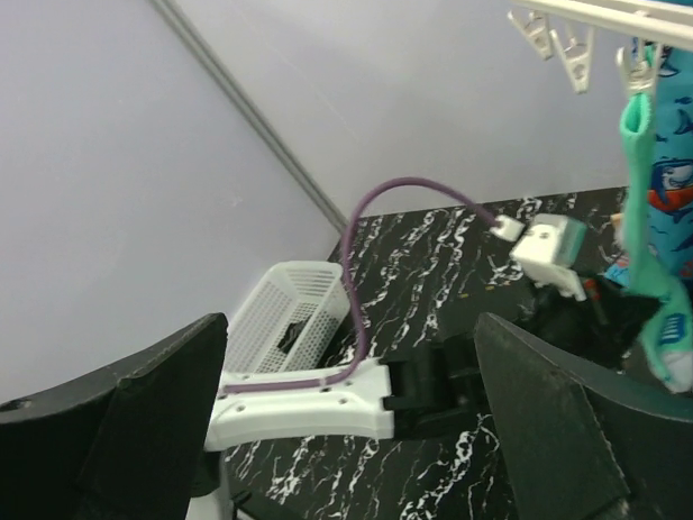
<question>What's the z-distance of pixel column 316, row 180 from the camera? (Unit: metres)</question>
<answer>About 1.176 m.</answer>
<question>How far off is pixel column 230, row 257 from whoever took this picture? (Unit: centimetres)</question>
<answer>Roughly 102.5 cm from the viewpoint.</answer>
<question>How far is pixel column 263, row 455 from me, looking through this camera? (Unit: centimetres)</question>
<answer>The camera is 83.6 cm from pixel column 263, row 455.</answer>
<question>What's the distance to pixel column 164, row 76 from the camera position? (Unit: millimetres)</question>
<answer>Somewhere near 915 mm.</answer>
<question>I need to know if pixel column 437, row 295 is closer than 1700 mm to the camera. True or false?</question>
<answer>true</answer>
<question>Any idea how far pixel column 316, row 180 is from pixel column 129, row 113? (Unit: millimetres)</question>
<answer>Straight line: 469 mm.</answer>
